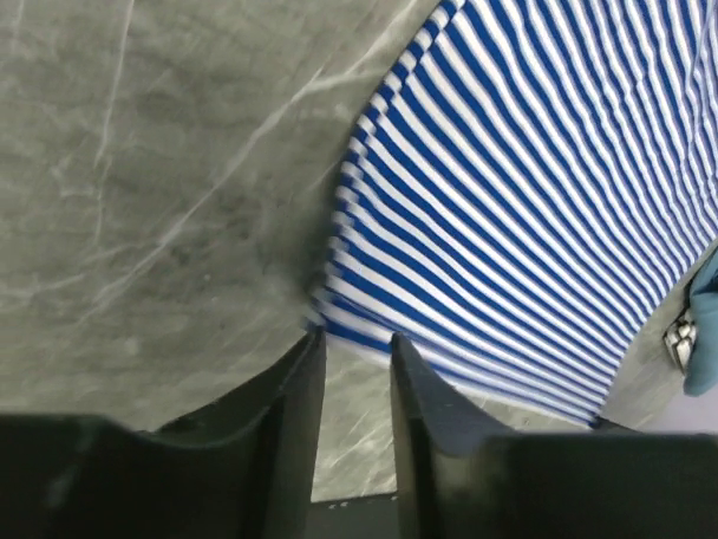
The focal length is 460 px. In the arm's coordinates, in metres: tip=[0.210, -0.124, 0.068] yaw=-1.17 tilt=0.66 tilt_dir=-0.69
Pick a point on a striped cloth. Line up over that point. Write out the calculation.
Striped cloth: at (552, 154)
Where the gripper would land: (281, 261)
Offset right in the picture ~ 0.151 m
Offset up in the picture ~ 0.022 m
Picture right, in the arm's axes = (cos(yaw), sin(yaw)) = (cos(-1.17), sin(-1.17)) = (0.390, -0.921)
Picture up, in the arm's axes = (-sin(yaw), cos(yaw)) = (0.921, 0.390)
Move = offset right * picture right + offset up * picture up = 0.151 * (0.390, -0.921) + 0.022 * (0.921, 0.390) = (0.079, -0.130) m
Goal = tip + move = (0.210, -0.124) + (0.079, -0.130) = (0.289, -0.254) m
Length of the move = sqrt(0.079**2 + (-0.130)**2) = 0.152 m
Already lined up (within 0.02 m)? 0.152 >= 0.02, so no
